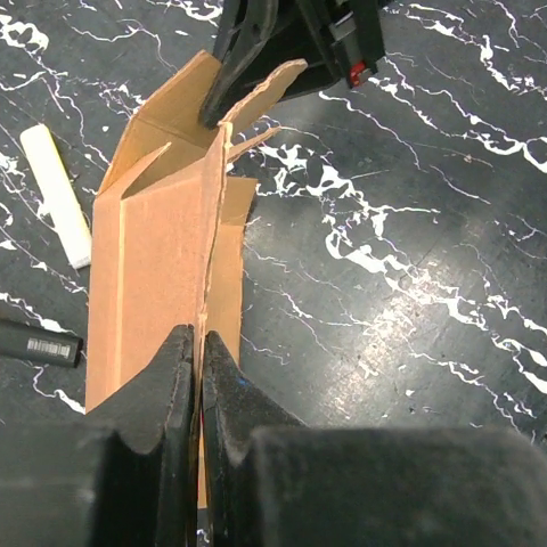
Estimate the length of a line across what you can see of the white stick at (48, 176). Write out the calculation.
Real size ≈ 11.9 cm
Endpoints: (29, 128), (85, 266)
Size in pixels = √((85 − 29)² + (266 − 128)²) = 149 px
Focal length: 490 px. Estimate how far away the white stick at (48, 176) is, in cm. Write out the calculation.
Distance = focal length × real size / size in pixels = 490 × 11.9 / 149 = 39.1 cm
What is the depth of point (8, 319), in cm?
38.8
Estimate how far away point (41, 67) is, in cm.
41.3
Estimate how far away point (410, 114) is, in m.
0.390
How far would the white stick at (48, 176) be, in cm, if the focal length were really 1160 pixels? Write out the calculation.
Distance = focal length × real size / size in pixels = 1160 × 11.9 / 149 = 92.6 cm
